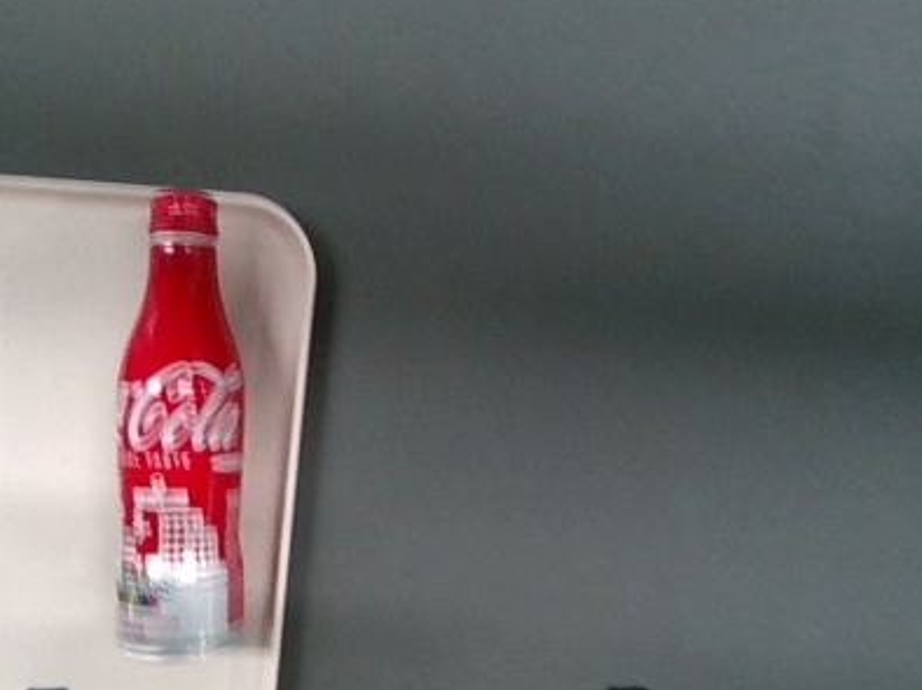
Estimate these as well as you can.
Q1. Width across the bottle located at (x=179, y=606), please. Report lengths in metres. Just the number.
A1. 0.05

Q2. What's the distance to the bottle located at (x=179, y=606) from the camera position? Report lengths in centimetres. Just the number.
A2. 36

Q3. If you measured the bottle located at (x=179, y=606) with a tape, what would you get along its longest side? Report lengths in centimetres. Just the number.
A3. 19

